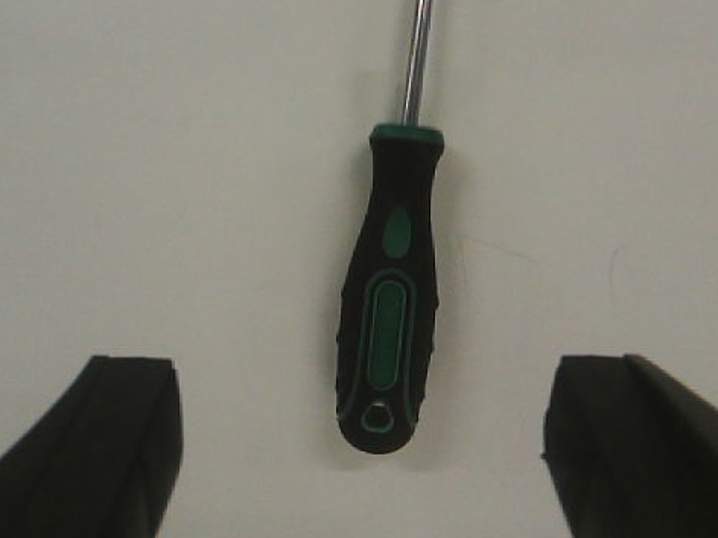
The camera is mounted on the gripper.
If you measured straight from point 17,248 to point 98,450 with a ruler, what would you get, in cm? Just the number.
20.2

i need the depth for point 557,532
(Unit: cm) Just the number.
28.4

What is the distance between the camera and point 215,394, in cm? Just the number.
27.6

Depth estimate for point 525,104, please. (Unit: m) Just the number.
0.272

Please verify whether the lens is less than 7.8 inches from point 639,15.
Nope.

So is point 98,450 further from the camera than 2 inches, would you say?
Yep.

